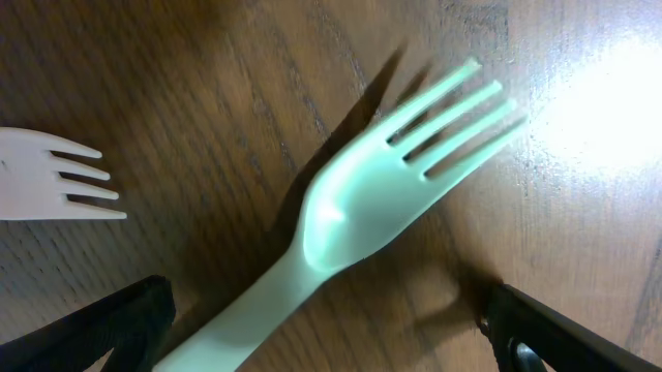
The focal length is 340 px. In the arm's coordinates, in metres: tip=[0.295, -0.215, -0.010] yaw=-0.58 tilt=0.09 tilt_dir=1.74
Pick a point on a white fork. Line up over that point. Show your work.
White fork: at (52, 186)
Where the gripper would land: (328, 295)
Error right in the image ≈ -0.075 m
Error up in the image ≈ 0.033 m
Image right, in the arm's axes = (cos(yaw), sin(yaw)) = (cos(-0.58), sin(-0.58)) = (0.836, -0.548)
Image up, in the arm's axes = (-sin(yaw), cos(yaw)) = (0.548, 0.836)
Move = error right × image right + error up × image up = -0.075 × (0.836, -0.548) + 0.033 × (0.548, 0.836) = (-0.045, 0.069) m
New position = tip + move = (0.295, -0.215) + (-0.045, 0.069) = (0.250, -0.146) m
Length of the move = √((-0.045)² + 0.069²) = 0.082 m
Lined up already (within 0.02 m)? 0.082 ≥ 0.02, so no
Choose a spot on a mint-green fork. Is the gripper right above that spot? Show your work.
Mint-green fork: at (393, 196)
Where the gripper would land: (328, 295)
Error right in the image ≈ 0.016 m
Error up in the image ≈ 0.034 m
Image right, in the arm's axes = (cos(yaw), sin(yaw)) = (cos(-0.58), sin(-0.58)) = (0.836, -0.548)
Image up, in the arm's axes = (-sin(yaw), cos(yaw)) = (0.548, 0.836)
Move = error right × image right + error up × image up = 0.016 × (0.836, -0.548) + 0.034 × (0.548, 0.836) = (0.032, 0.020) m
New position = tip + move = (0.295, -0.215) + (0.032, 0.020) = (0.327, -0.195) m
Length of the move = √(0.032² + 0.020²) = 0.038 m
Lined up (within 0.02 m)? 0.038 ≥ 0.02, so no
